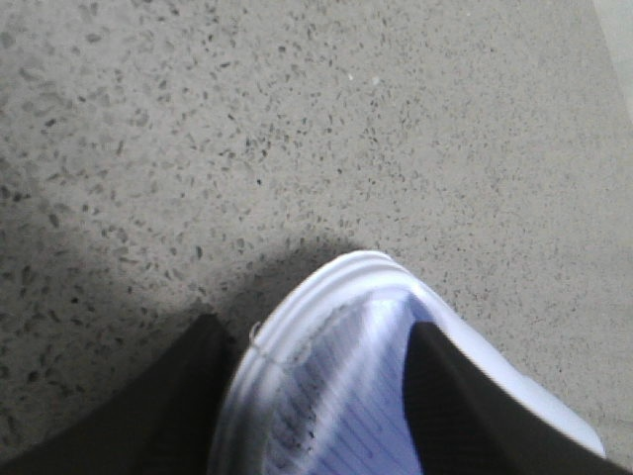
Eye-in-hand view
Input: Check whether the distance from the camera to the surface at column 225, row 135 exceeds 25 centimetres. Answer yes or no.
Output: no
Input: Let me know whether the surface at column 100, row 258 is farther from the camera than 30 centimetres. Answer yes or no.
Output: no
Input: Tell me how far it is between the surface at column 169, row 378 and the surface at column 56, row 402.
Output: approx. 3.6 centimetres
Input: Looking at this photo, is the surface at column 580, row 268 or the surface at column 169, row 378 farther from where the picture was taken?
Output: the surface at column 580, row 268
